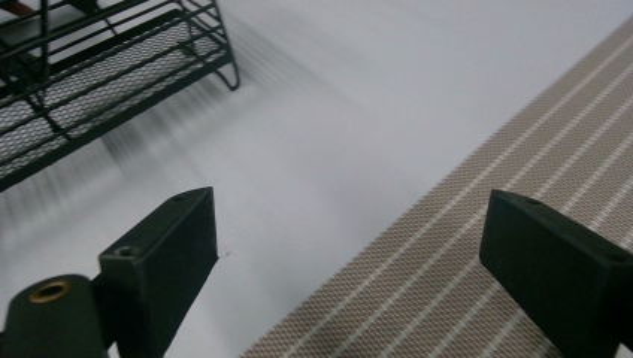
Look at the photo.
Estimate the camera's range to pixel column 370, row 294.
0.145 m.
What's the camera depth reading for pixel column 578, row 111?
0.188 m.
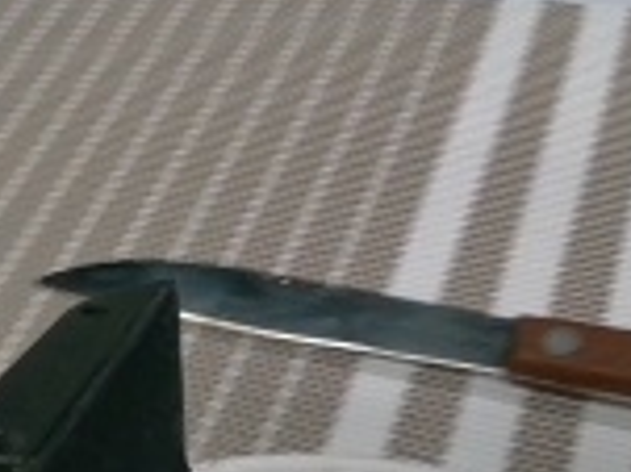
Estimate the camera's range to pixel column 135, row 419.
0.085 m.
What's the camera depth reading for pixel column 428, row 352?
0.177 m.
